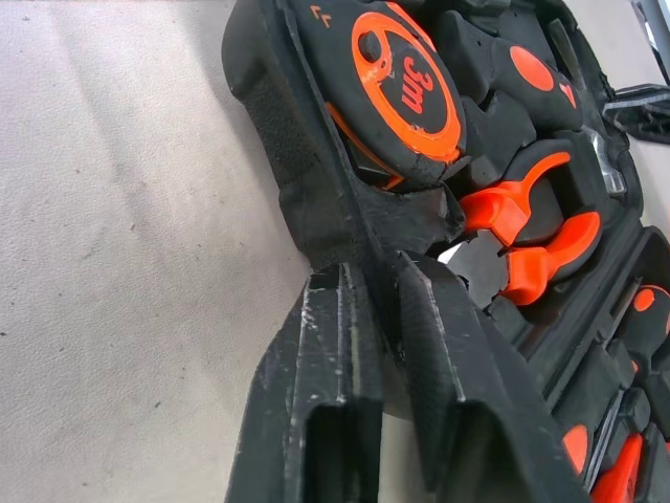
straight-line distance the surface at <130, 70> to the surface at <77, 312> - 6.3 cm
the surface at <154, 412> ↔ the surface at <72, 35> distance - 9.3 cm
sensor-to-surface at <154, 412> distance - 9.2 cm
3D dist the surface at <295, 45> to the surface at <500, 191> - 8.6 cm
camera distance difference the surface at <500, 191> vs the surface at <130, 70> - 3.5 cm
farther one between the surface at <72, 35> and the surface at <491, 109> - The surface at <491, 109>
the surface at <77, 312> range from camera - 8.8 cm
